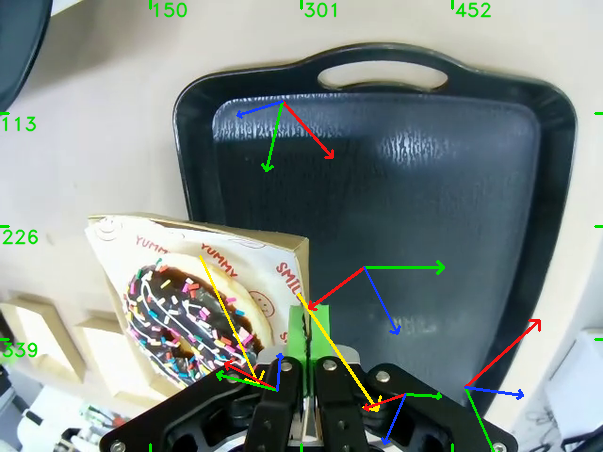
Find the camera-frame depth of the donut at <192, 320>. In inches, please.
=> approx. 5.8 inches
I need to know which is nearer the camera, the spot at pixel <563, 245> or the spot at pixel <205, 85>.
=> the spot at pixel <205, 85>
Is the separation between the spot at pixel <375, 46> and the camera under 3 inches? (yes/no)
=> no
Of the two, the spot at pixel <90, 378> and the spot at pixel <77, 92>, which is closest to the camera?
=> the spot at pixel <77, 92>
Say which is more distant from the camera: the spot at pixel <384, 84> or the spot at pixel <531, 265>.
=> the spot at pixel <531, 265>
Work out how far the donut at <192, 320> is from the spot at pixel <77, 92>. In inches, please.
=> approx. 9.4 inches
